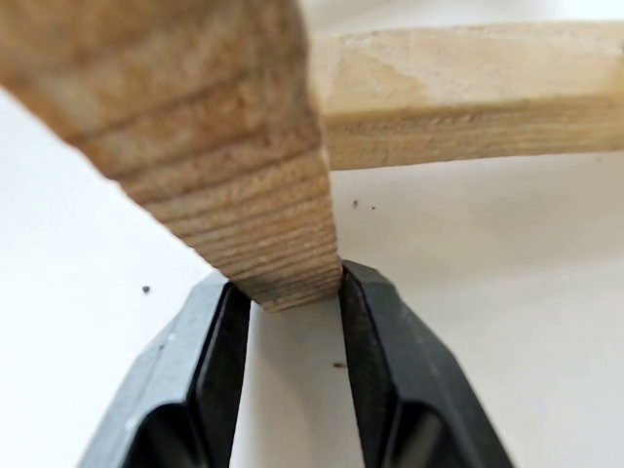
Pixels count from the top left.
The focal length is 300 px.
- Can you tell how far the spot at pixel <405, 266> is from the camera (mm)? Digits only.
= 98
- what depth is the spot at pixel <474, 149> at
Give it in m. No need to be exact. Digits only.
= 0.09
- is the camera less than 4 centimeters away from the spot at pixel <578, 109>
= Nope
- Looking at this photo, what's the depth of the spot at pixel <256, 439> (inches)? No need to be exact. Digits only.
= 3
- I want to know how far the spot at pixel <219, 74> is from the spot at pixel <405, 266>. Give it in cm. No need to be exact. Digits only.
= 8
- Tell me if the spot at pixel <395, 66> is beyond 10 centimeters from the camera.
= Nope
